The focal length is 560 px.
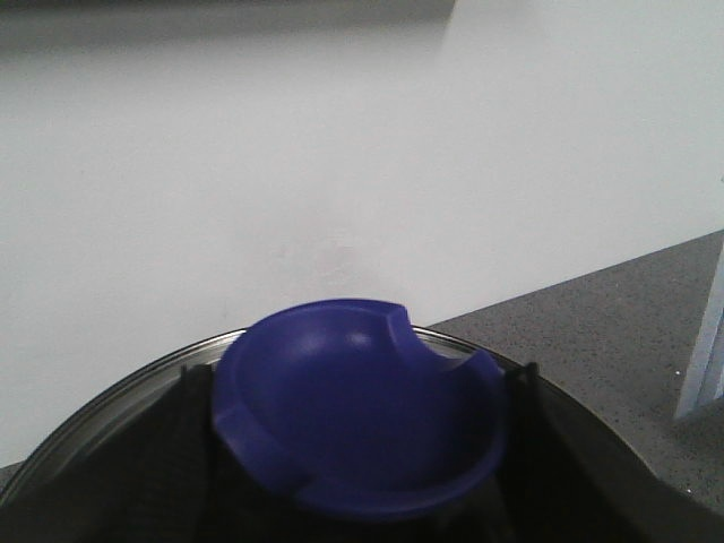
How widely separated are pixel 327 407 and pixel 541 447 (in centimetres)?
4.5

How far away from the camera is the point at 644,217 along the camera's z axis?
0.569 m

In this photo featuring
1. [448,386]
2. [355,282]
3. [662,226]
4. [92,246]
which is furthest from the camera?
[662,226]

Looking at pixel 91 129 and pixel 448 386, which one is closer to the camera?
pixel 448 386

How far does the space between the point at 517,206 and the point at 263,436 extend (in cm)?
42.0

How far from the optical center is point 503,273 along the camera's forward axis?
1.674 feet

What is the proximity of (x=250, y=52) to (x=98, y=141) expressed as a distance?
10.2 centimetres

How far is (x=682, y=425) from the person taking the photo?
1.271 feet

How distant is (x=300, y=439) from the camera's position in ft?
0.356

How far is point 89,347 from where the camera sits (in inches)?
14.18

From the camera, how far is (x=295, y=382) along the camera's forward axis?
12.0 cm

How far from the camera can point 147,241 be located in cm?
35.0

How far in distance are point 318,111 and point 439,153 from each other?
106 mm

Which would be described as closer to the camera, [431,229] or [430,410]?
[430,410]

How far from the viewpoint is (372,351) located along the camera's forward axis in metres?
0.128

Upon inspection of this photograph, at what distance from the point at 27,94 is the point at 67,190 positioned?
0.054m

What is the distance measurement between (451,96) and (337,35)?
0.101 meters

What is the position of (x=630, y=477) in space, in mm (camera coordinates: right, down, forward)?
(35, 30, 74)

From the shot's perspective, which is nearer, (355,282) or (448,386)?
(448,386)

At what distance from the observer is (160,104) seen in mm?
324

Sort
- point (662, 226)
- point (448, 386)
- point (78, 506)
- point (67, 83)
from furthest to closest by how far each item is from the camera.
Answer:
point (662, 226) > point (67, 83) > point (448, 386) > point (78, 506)

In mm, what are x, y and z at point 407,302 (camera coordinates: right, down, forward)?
(38, 45, 469)

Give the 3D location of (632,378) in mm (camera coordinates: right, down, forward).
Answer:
(207, 99, 432)
